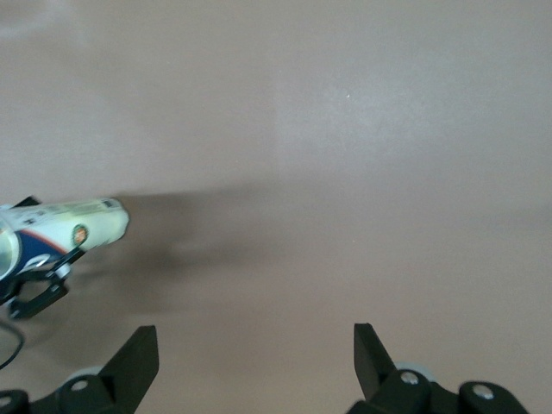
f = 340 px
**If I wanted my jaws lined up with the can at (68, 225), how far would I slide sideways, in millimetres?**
That's 242 millimetres to the left.

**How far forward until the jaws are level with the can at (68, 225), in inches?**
It's 10 inches.

